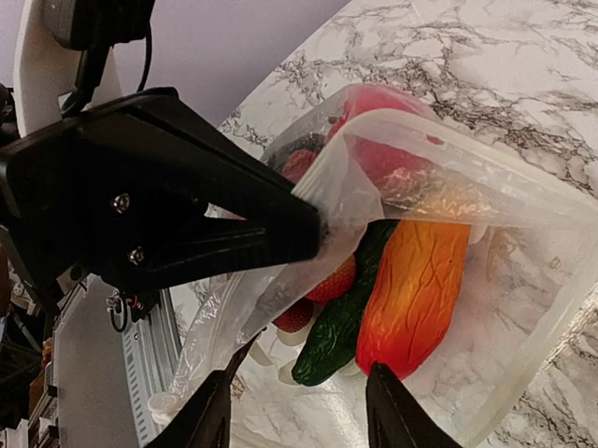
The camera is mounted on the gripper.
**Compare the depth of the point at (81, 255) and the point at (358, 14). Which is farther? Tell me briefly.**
The more distant is the point at (358, 14).

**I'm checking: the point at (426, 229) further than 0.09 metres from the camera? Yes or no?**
yes

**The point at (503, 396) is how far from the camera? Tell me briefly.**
0.15 metres.

